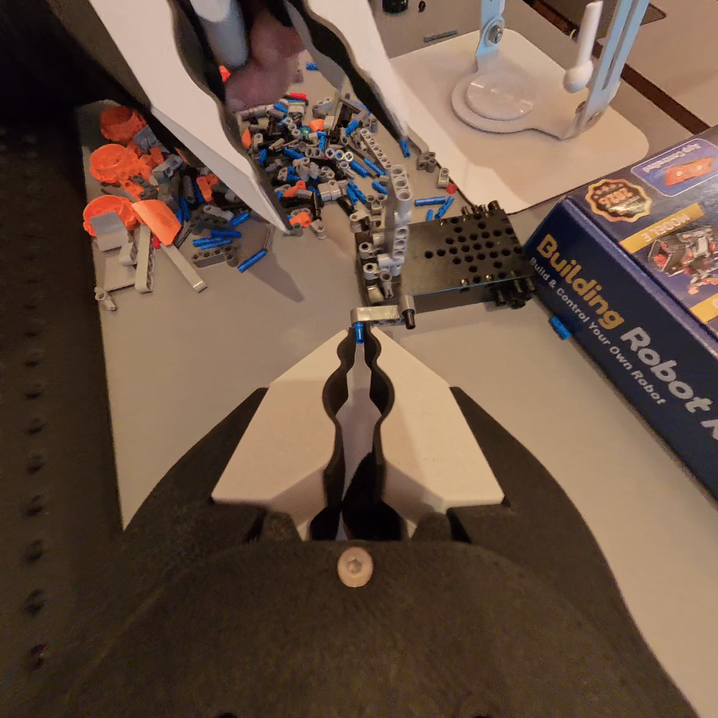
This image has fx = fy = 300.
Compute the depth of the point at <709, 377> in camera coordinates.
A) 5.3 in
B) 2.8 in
A
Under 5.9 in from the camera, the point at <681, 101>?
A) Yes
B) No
B
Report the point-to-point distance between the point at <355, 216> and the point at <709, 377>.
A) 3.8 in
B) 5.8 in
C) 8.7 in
C
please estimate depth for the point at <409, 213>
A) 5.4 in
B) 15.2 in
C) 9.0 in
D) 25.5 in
A
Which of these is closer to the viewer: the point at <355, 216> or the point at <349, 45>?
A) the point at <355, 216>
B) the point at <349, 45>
B
